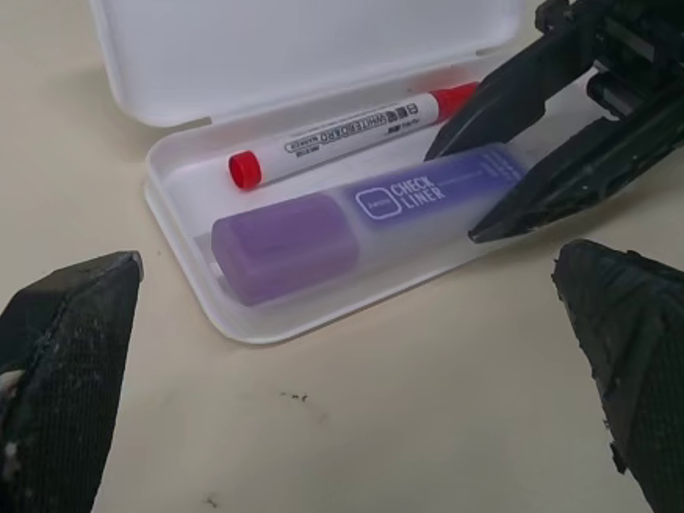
Has the red marker seen at column 338, row 135 got more than 0.11 m of space between it and the camera? Write 1 for yes and 0 for no.
Answer: 1
Farther one, point column 249, row 297 or point column 168, row 28?
Answer: point column 168, row 28
Give me the direct distance from the red marker seen at column 338, row 135 to point column 168, row 28.
Answer: 0.078 m
what's the real distance point column 2, row 344 to point column 249, row 297
Answer: 0.120 m
Seen from the camera, which is farther off, point column 252, row 484 or point column 326, row 294?
Answer: point column 326, row 294
